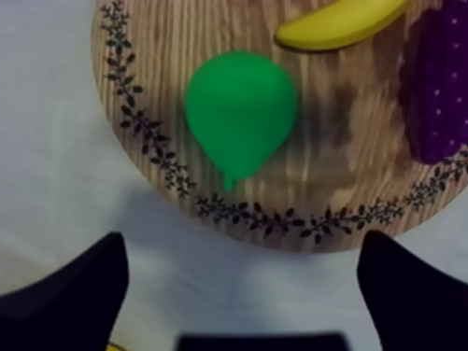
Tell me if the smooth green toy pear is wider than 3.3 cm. Yes
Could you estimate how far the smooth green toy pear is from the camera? 20.4 cm
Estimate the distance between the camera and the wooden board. 26.9 cm
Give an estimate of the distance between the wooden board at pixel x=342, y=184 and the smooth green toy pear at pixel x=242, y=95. 11.3 cm
